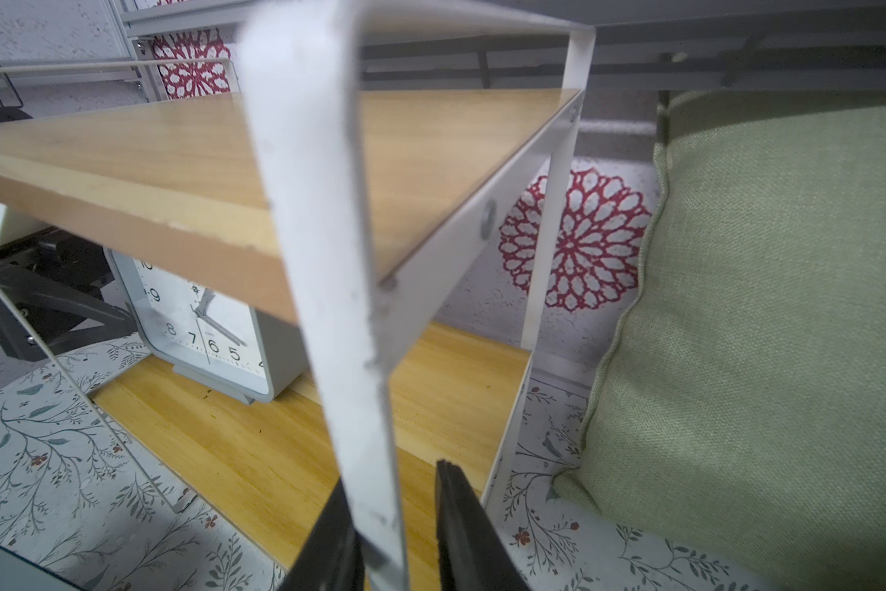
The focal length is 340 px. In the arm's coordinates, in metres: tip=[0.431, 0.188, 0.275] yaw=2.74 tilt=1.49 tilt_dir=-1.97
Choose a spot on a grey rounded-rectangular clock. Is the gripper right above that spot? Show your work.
Grey rounded-rectangular clock: pixel (227, 345)
Where the gripper would land: below the picture
Offset right in the picture ~ -0.128 m
Offset up in the picture ~ 0.128 m
Picture right, in the arm's axes = (cos(yaw), sin(yaw)) = (cos(2.74), sin(2.74)) = (-0.920, 0.391)
Picture up, in the arm's axes = (-sin(yaw), cos(yaw)) = (-0.391, -0.920)
Move = offset right * picture right + offset up * picture up = -0.128 * (-0.920, 0.391) + 0.128 * (-0.391, -0.920) = (0.068, -0.168) m
New position = tip + move = (0.431, 0.188) + (0.068, -0.168) = (0.499, 0.020) m
Length of the move = sqrt(0.068**2 + (-0.168)**2) = 0.181 m
Lined up (within 0.02 m)? 0.181 >= 0.02, so no
